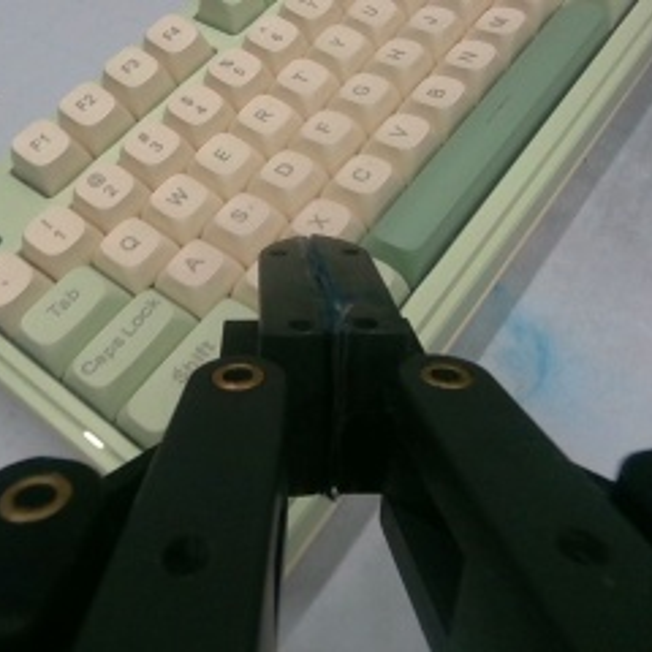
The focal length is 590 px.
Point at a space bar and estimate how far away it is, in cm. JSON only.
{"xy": [406, 240], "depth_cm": 14.6}
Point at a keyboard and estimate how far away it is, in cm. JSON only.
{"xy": [378, 123], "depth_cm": 17.2}
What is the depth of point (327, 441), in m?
0.09
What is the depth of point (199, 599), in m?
0.05
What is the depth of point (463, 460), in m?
0.06
